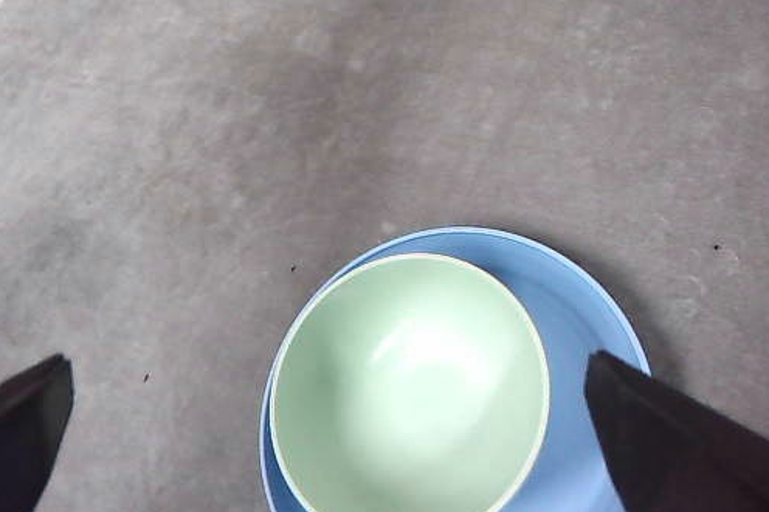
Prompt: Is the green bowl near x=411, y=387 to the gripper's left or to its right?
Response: The green bowl near x=411, y=387 lies to the gripper's right.

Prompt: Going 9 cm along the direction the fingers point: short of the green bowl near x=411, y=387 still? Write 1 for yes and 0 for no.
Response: 1

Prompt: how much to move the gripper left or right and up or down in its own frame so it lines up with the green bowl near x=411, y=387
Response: Shift 4.4 cm right and 15.6 cm down.

